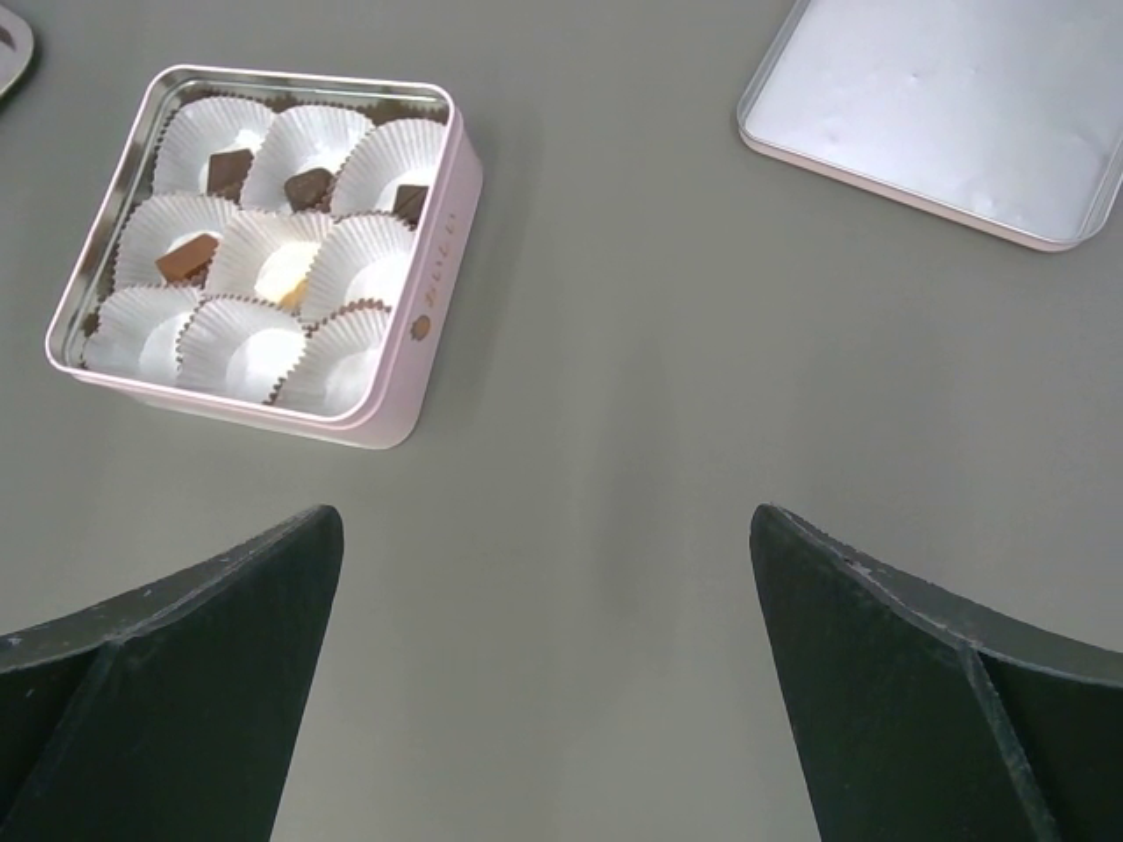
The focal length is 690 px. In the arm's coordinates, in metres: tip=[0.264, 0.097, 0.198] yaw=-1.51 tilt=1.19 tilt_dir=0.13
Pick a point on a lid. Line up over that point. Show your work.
Lid: at (972, 113)
Where the gripper would land: (613, 588)
Gap right in the picture ≈ 0.192 m
Gap up in the picture ≈ 0.237 m
Picture right, in the arm's axes = (cos(yaw), sin(yaw)) = (cos(-1.51), sin(-1.51)) = (0.061, -0.998)
Picture up, in the arm's axes = (-sin(yaw), cos(yaw)) = (0.998, 0.061)
Move = gap right × picture right + gap up × picture up = 0.192 × (0.061, -0.998) + 0.237 × (0.998, 0.061) = (0.248, -0.177) m
New position = tip + move = (0.264, 0.097) + (0.248, -0.177) = (0.512, -0.080) m
Distance to move = √(0.248² + (-0.177)²) = 0.305 m
Lined up already (within 0.02 m)? 0.305 ≥ 0.02, so no
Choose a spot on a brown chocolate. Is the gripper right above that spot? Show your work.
Brown chocolate: at (185, 264)
Where the gripper would land: (613, 588)
Gap right in the picture ≈ -0.226 m
Gap up in the picture ≈ 0.170 m
Picture right, in the arm's axes = (cos(yaw), sin(yaw)) = (cos(-1.51), sin(-1.51)) = (0.061, -0.998)
Picture up, in the arm's axes = (-sin(yaw), cos(yaw)) = (0.998, 0.061)
Move = gap right × picture right + gap up × picture up = -0.226 × (0.061, -0.998) + 0.170 × (0.998, 0.061) = (0.156, 0.236) m
New position = tip + move = (0.264, 0.097) + (0.156, 0.236) = (0.420, 0.333) m
Distance to move = √(0.156² + 0.236²) = 0.283 m
Lined up (within 0.02 m)? 0.283 ≥ 0.02, so no
